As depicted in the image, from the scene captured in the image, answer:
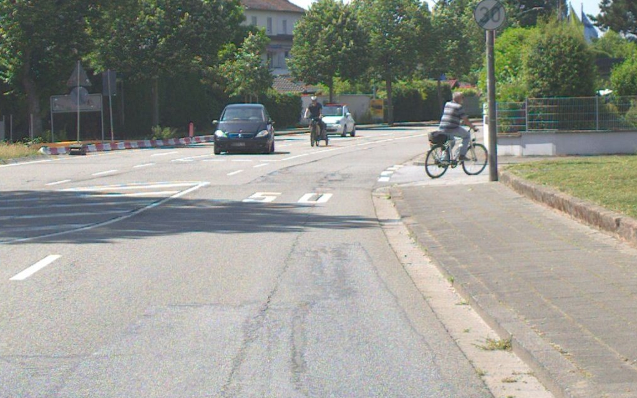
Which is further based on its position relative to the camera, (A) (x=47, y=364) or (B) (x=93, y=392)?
(A) (x=47, y=364)

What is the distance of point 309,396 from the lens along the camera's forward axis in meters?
11.1

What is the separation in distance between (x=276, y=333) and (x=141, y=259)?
22.8ft

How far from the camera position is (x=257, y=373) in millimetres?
11868

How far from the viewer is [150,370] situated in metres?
12.1

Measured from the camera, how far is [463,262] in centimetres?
2008

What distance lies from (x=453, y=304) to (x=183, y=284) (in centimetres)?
259

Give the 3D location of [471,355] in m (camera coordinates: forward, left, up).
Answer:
(13.17, -0.94, -0.95)

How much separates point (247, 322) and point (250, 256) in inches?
260

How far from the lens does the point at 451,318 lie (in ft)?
51.0

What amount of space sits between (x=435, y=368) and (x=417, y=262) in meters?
8.78

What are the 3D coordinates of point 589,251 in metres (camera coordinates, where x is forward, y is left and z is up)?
(20.46, -2.58, -0.49)

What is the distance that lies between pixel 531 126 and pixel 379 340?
44391 mm

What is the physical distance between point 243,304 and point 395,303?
1.19 meters

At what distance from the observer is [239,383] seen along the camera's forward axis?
1152cm

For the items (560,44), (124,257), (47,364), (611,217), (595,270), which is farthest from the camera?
(560,44)

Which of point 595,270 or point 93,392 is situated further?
point 595,270

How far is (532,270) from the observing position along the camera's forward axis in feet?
60.7

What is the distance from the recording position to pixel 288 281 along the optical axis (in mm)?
18734

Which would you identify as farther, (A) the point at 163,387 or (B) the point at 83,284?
(B) the point at 83,284

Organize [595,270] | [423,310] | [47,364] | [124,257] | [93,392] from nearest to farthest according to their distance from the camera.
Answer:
[93,392]
[47,364]
[423,310]
[595,270]
[124,257]

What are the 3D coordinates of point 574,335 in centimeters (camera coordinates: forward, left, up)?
(1345, -160, -84)

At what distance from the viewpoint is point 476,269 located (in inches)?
755
